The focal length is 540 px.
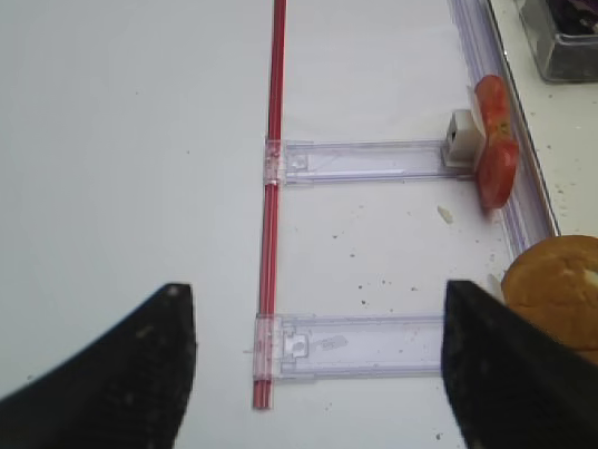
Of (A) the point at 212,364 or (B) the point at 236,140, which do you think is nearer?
(A) the point at 212,364

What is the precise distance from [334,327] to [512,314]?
0.25 m

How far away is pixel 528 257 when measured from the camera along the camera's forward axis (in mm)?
316

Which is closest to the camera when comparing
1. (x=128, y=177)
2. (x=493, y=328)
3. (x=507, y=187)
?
(x=493, y=328)

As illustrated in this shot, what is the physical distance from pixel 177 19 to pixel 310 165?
0.21 meters

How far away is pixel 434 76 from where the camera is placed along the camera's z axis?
44.5 centimetres

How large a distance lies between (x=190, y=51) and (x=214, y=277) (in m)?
0.22

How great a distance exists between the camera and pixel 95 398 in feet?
0.24

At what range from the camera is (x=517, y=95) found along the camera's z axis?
421 mm

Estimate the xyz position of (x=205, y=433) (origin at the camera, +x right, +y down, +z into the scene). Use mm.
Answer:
(-52, 117, 317)

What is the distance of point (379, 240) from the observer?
37.2cm

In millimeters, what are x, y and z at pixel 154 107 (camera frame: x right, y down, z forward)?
(-118, -96, 446)

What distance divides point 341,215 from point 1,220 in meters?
0.24

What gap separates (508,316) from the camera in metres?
0.10

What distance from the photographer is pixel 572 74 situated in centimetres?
42.4

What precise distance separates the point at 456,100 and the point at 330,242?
163mm

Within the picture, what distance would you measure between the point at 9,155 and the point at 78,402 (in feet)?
1.35

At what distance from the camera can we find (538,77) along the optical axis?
43.7cm

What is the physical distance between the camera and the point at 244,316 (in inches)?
13.78

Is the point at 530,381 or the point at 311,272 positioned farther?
the point at 311,272

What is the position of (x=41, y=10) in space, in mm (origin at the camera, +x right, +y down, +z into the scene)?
(-243, -202, 517)

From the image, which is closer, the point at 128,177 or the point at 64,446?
the point at 64,446

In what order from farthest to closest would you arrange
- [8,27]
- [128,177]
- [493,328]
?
[8,27] → [128,177] → [493,328]
